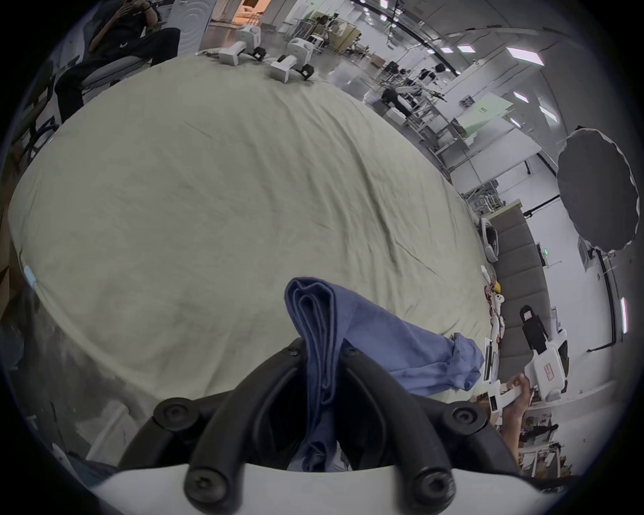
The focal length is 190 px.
Depth-wise, of the spot at (465,245) and the spot at (323,118), the nearer is the spot at (323,118).
Between the spot at (393,109) and the spot at (478,252), the one lying at greater depth is the spot at (393,109).
The depth of the spot at (342,253) is 30.7 centimeters.
The spot at (477,210) appears at a camera distance of 309.3 centimeters.
